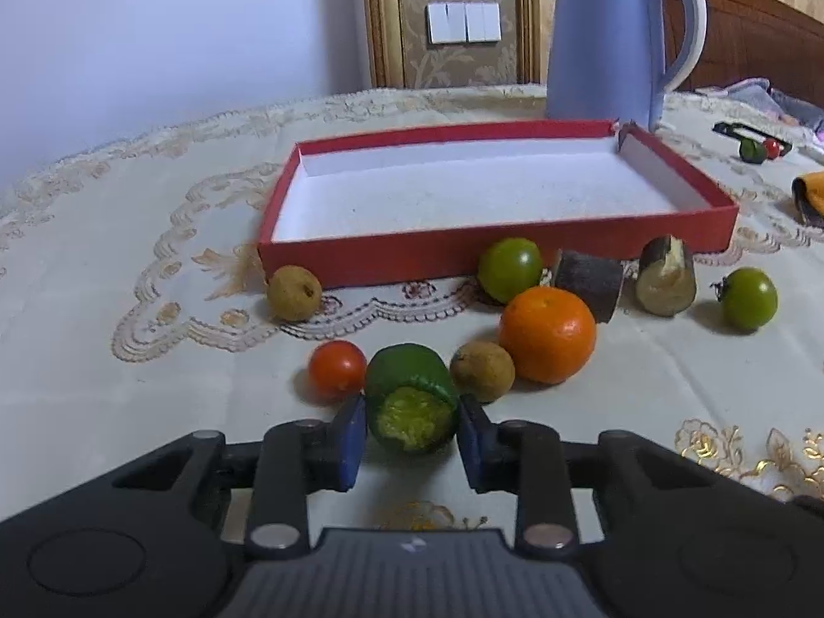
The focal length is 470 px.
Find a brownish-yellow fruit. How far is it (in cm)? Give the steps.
Pixel: (292, 293)
Opposite edges: (266, 293), (322, 293)
Span in pixels = 322 − 266 = 56 px
Physical span ≈ 3.0 cm
Distance from the camera = focal length × physical span / span in pixels = 470 × 3.0 / 56 = 25.2 cm
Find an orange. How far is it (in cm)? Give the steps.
Pixel: (548, 327)
Opposite edges: (524, 291), (571, 375)
Span in pixels = √((571 − 524)² + (375 − 291)²) = 96 px
Physical span ≈ 4.2 cm
Distance from the camera = focal length × physical span / span in pixels = 470 × 4.2 / 96 = 20.6 cm
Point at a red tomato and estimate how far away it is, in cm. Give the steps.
Pixel: (337, 367)
Opposite edges: (309, 380), (365, 357)
Span in pixels = √((365 − 309)² + (380 − 357)²) = 61 px
Physical span ≈ 2.6 cm
Distance from the camera = focal length × physical span / span in pixels = 470 × 2.6 / 61 = 20.0 cm
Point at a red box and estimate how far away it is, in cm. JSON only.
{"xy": [410, 203], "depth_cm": 34.9}
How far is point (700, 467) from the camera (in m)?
0.075
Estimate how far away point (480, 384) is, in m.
0.185
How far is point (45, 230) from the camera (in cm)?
38.7
